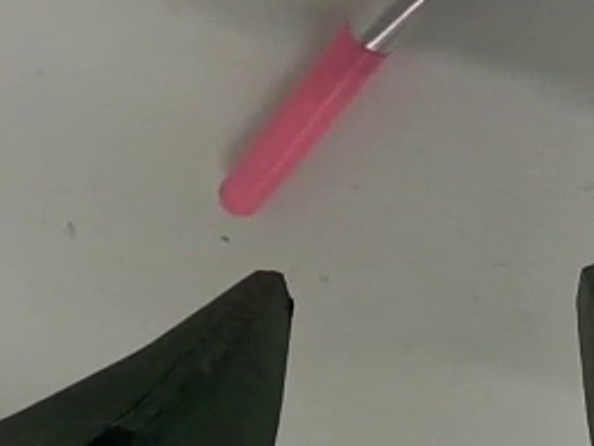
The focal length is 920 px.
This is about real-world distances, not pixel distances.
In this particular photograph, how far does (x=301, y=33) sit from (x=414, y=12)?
2.7 cm

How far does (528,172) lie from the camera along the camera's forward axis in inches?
7.12

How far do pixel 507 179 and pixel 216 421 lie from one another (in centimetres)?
9.7

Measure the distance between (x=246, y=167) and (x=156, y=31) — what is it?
3.5cm

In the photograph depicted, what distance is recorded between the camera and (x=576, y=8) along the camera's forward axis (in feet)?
0.521

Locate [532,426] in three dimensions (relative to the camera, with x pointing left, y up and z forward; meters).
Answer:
(-0.056, -0.049, 0.216)

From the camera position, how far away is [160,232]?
23.4cm

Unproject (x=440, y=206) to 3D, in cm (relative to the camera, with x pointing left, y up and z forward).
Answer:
(-3.1, 0.3, 19.5)

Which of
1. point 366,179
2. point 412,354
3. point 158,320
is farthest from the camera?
point 158,320

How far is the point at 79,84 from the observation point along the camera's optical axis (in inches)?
8.71

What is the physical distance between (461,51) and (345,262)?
6.2 cm

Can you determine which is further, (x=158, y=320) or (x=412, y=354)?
(x=158, y=320)

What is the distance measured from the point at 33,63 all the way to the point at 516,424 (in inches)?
5.59

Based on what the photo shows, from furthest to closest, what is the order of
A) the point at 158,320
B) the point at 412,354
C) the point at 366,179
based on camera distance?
1. the point at 158,320
2. the point at 412,354
3. the point at 366,179

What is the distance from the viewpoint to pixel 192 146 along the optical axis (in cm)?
21.5

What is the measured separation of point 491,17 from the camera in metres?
0.167

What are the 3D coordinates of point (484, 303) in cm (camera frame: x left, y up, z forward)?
(-4.2, -1.8, 20.3)

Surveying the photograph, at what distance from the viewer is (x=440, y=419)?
0.229 m

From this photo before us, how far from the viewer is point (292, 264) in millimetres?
222

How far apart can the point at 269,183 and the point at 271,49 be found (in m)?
0.030

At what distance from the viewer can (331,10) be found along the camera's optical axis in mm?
180
